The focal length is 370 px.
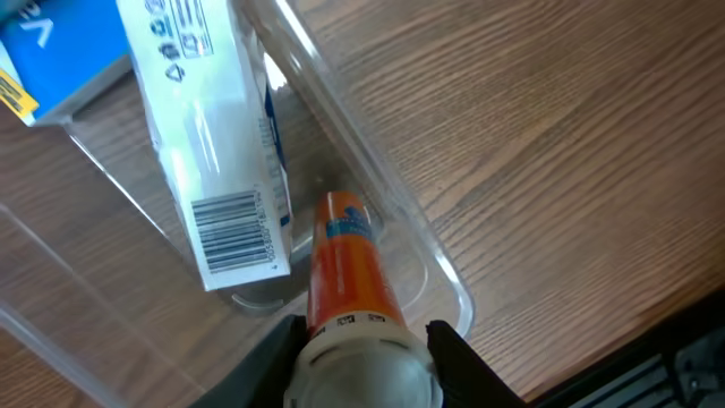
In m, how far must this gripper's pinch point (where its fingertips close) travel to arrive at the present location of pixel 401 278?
0.157

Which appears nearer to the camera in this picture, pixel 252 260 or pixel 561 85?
pixel 252 260

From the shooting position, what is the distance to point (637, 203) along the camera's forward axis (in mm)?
265

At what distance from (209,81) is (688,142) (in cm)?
31.3

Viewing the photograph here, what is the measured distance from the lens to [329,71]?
20.7cm

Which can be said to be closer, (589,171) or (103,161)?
(103,161)

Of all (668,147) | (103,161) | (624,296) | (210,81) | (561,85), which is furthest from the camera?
(624,296)

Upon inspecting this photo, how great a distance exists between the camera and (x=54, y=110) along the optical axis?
0.532 ft

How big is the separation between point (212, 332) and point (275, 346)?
190 millimetres

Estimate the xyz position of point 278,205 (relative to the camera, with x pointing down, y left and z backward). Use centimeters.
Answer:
(0.0, 3.3, -14.4)

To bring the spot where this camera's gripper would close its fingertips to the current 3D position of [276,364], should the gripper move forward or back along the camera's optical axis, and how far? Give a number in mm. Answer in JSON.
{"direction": "back", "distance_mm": 26}

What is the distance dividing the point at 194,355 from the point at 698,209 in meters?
0.378

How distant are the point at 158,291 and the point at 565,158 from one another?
0.277 metres

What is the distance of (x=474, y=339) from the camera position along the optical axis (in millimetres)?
273

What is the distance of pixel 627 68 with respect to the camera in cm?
23.5

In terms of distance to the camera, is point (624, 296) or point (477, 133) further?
point (624, 296)

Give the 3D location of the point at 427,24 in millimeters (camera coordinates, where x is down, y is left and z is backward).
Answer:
(-103, -36, -209)

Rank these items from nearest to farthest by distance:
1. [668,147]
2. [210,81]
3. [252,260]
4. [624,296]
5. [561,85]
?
[210,81]
[252,260]
[561,85]
[668,147]
[624,296]

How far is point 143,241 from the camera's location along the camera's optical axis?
216mm

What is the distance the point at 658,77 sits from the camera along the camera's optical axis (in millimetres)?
241

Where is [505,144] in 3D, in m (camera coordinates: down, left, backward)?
(-0.039, -0.091, -0.236)

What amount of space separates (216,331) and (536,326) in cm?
23.2

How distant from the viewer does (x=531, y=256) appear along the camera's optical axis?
26.2 cm

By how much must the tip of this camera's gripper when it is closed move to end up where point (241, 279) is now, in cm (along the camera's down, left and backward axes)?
(-0.4, 4.8, -5.3)

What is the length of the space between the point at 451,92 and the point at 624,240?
0.178 m

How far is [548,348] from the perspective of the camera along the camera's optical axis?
287 millimetres

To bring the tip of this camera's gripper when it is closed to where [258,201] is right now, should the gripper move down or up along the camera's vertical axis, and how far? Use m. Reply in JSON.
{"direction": "up", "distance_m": 0.035}
